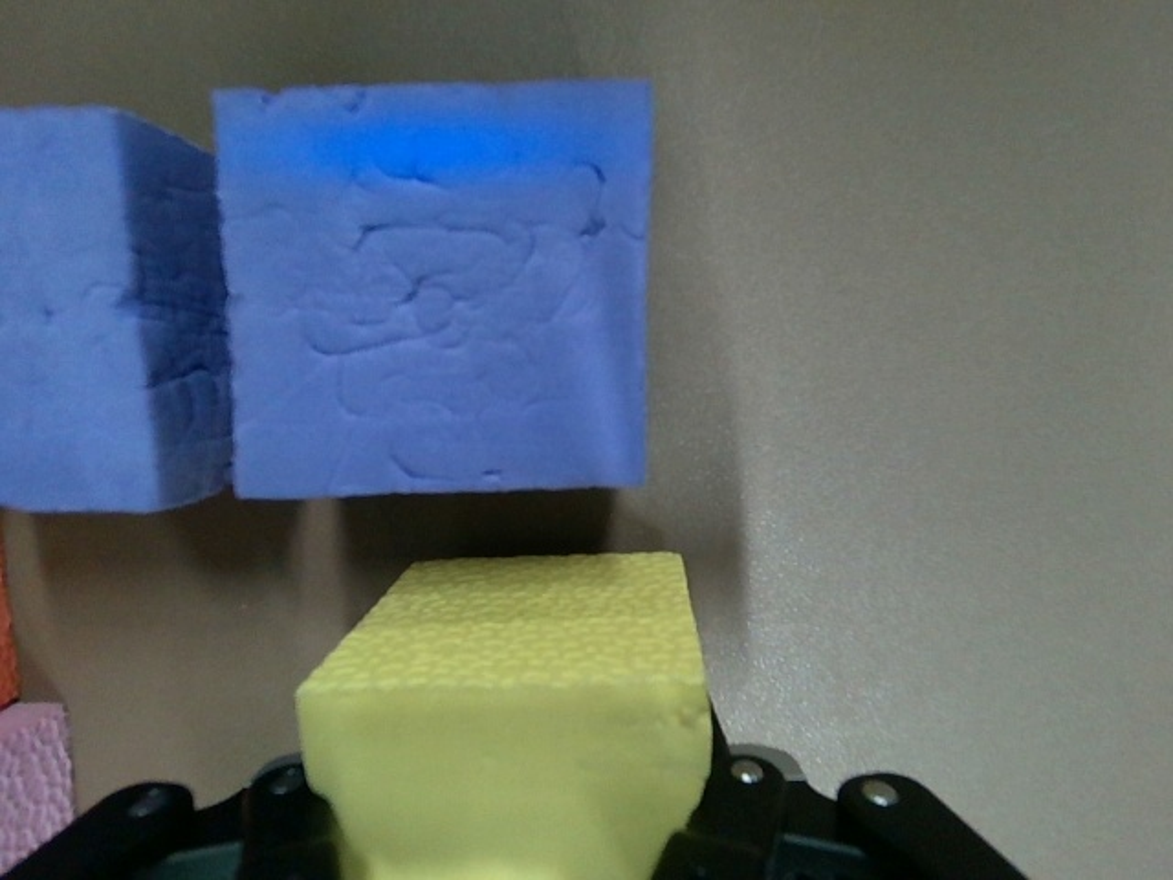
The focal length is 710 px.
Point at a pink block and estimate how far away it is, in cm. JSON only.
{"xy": [33, 732], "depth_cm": 16.9}
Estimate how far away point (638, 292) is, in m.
0.10
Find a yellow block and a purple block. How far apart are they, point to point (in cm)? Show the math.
Yellow block: pixel (506, 725), depth ≈ 10.1 cm
Purple block: pixel (437, 242), depth ≈ 10.1 cm
Offset across the image ≈ 7.0 cm
Depth offset = 10.1 - 10.1 = 0.0 cm
Distance = √(offset across the image² + depth offset²) = √(7.0² + 0.0²) = 7.0 cm
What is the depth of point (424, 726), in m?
0.10
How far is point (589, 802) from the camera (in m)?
0.10
